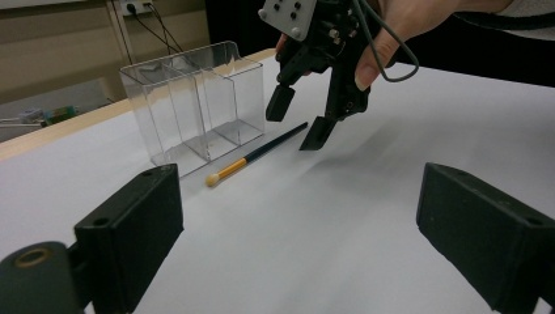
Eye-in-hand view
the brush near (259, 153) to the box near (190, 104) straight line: 0.094 m
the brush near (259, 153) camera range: 0.314 m
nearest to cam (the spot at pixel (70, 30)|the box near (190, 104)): the box near (190, 104)
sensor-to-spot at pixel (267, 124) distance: 0.374 m
